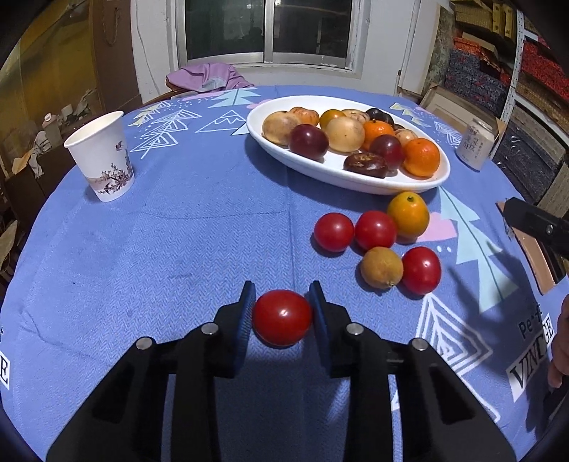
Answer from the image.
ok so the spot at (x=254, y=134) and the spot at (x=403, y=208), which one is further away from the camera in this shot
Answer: The spot at (x=254, y=134).
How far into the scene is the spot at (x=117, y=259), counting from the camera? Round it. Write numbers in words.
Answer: Fourteen centimetres.
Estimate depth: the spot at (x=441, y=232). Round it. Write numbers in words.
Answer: Seventeen centimetres.
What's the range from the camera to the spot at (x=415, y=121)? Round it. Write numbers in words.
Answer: Thirty-eight centimetres.
